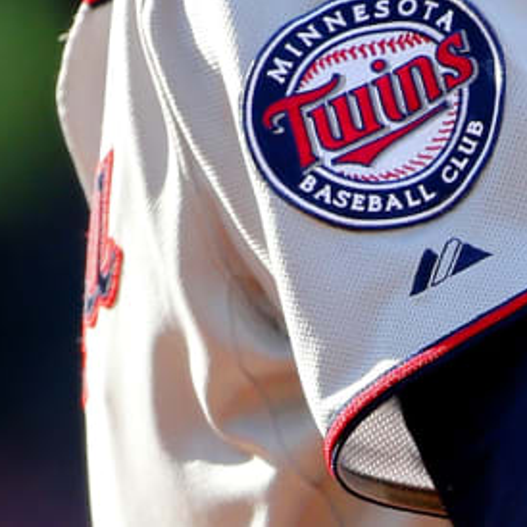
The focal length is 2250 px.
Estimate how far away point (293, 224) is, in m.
0.791
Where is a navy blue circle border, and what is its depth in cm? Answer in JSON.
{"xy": [464, 177], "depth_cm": 77.1}
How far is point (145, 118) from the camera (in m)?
0.923
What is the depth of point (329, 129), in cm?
78.7
